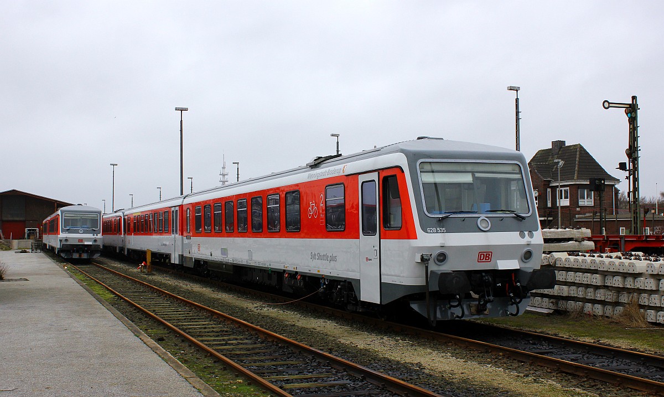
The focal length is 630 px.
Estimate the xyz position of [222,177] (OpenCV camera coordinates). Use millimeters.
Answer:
(-9973, -1919, 57125)

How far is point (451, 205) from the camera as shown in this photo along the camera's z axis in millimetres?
9656

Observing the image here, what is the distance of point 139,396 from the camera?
634cm

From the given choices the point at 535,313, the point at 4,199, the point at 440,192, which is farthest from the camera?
the point at 4,199

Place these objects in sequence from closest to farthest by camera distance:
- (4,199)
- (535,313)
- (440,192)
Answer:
(440,192) → (535,313) → (4,199)

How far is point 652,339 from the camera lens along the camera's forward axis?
9422mm

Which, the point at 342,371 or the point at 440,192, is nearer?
the point at 342,371

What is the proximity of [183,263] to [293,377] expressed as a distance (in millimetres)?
16396

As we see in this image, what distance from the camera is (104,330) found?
10633 millimetres

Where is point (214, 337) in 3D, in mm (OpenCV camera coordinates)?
(-1972, 2330, 10500)

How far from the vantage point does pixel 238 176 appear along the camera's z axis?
42188 millimetres

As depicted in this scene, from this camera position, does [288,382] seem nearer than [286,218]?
Yes

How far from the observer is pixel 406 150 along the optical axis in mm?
9672

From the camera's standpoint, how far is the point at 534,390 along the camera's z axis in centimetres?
680

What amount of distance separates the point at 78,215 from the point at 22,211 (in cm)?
4131

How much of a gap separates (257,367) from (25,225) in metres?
68.7

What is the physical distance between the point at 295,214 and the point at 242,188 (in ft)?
12.6

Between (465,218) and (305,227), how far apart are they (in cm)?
427

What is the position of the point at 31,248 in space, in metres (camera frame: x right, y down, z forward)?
(-24.37, 4.03, 50.72)

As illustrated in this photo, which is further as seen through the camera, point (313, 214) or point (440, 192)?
point (313, 214)

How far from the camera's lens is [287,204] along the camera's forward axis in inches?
547

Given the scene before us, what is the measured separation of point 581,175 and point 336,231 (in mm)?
47137

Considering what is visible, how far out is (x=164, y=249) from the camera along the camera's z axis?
25906 millimetres
